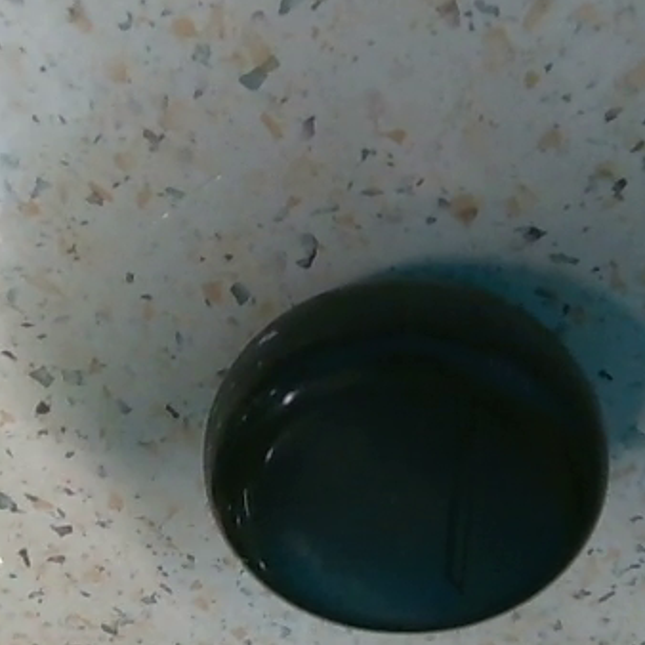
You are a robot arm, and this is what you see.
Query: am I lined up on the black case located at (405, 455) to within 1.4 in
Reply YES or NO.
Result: YES
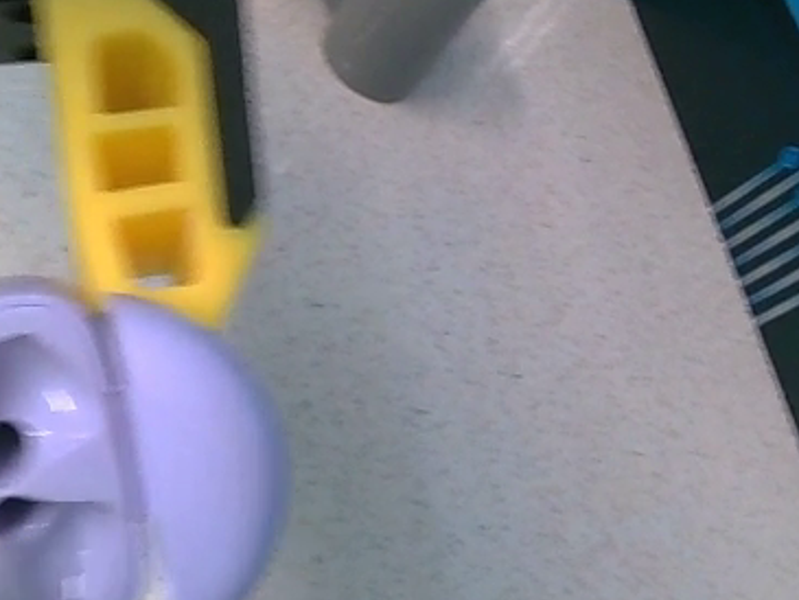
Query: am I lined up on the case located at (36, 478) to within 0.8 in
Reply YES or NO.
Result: NO
